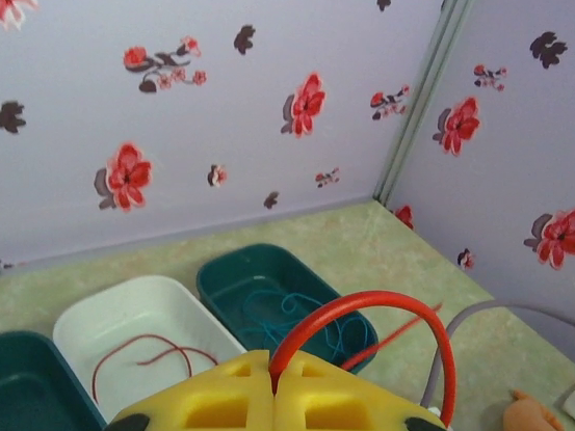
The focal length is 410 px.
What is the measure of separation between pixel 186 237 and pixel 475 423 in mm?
520

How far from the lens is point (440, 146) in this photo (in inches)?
34.19

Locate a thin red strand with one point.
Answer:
[147,335]

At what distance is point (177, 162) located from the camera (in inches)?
26.00

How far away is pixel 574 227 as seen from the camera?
0.690 metres

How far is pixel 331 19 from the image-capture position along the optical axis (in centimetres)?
66.5

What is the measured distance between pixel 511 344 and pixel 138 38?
0.719 meters

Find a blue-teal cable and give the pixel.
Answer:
(286, 313)

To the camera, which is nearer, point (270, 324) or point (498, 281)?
point (270, 324)

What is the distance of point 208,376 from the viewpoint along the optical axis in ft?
0.252

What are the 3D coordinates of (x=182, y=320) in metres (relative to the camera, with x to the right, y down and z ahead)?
(-0.141, 0.141, 0.539)

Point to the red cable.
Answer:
[366,302]

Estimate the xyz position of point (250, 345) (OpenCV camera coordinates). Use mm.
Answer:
(-51, 177, 551)

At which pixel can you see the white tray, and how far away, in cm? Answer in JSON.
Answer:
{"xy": [95, 320], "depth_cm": 49.7}

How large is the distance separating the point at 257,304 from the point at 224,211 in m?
0.227

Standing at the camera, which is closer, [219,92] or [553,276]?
[219,92]

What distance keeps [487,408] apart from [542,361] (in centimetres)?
16.1

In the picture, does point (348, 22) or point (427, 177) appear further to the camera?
point (427, 177)

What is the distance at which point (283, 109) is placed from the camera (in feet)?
2.352

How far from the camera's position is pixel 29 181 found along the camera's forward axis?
0.547 metres

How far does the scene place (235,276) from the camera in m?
0.625
